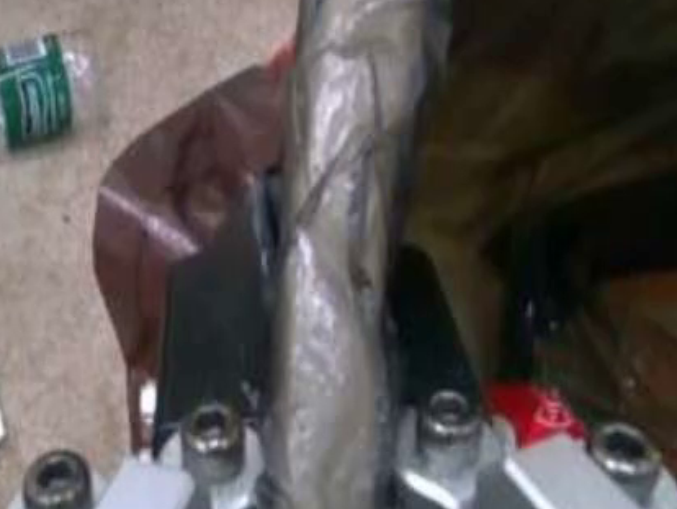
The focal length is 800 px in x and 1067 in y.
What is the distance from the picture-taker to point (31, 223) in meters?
0.574

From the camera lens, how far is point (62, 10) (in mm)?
733

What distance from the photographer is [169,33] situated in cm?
75.1

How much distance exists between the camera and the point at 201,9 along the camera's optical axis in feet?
2.583

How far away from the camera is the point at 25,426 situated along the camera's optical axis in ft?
1.574

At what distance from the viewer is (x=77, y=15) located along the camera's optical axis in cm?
73.5

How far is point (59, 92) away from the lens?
23.78 inches

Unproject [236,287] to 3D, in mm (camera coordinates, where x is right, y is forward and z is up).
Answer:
(-16, 125, -4)

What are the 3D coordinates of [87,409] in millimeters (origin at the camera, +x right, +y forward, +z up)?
(-158, 498, -74)

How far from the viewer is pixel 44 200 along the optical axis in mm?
591

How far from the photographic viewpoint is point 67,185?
1.987 ft
